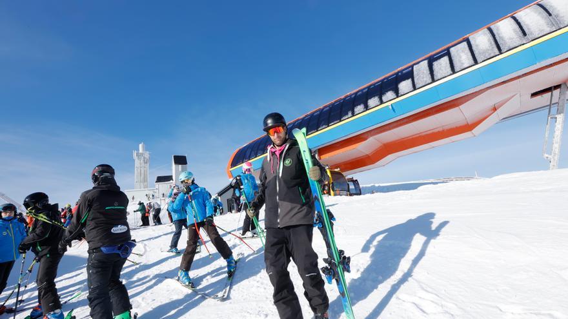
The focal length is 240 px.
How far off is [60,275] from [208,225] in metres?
5.62

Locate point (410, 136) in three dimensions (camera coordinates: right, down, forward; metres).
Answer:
(7.51, -1.34, 14.03)

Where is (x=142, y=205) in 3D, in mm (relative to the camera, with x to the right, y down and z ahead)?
(-9798, 3214, 16312)

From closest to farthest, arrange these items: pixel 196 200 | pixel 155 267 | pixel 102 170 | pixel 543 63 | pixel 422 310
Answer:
pixel 422 310 < pixel 102 170 < pixel 196 200 < pixel 155 267 < pixel 543 63

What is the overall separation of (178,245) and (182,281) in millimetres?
3723

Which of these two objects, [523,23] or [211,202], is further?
[523,23]

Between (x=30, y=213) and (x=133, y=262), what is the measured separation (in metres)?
2.64

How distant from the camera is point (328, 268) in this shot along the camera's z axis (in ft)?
8.12

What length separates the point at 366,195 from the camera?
1136 centimetres

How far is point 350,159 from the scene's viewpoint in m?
16.3

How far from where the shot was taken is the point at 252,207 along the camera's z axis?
3053 millimetres

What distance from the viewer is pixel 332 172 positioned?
15.2 meters

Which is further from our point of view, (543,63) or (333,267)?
(543,63)

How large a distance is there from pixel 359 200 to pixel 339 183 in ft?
19.5

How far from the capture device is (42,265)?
3.57 m

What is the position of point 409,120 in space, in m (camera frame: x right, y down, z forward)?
(6.85, -2.15, 12.88)

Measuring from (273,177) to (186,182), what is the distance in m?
2.83

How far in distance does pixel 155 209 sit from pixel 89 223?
17.4m

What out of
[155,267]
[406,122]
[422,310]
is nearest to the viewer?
[422,310]

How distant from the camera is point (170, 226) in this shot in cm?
1229

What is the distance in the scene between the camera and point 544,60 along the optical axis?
8.69 m

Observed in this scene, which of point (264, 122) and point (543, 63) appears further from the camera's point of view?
point (543, 63)

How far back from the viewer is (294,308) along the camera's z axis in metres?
2.26
